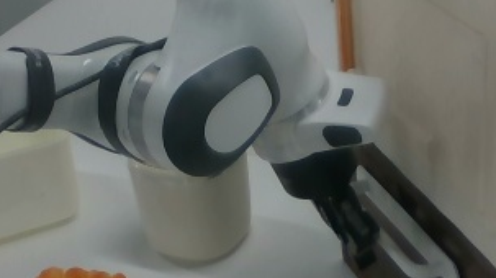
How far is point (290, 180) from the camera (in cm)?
89.2
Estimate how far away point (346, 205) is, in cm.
90.6
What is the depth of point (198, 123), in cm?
74.9
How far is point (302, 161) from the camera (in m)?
0.88
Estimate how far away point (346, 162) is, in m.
0.89
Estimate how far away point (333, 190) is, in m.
0.89
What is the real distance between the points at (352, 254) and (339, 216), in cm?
8.2
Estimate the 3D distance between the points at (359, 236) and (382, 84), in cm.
14.2
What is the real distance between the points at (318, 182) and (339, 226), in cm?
8.0
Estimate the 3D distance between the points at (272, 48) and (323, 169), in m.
0.14
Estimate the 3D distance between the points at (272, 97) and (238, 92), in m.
0.04
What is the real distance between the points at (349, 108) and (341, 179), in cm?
8.4
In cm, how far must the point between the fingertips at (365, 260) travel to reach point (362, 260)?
2.1
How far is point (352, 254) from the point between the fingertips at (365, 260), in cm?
2.7
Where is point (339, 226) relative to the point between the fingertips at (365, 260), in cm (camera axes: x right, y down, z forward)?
-3.3, -3.6, -5.3
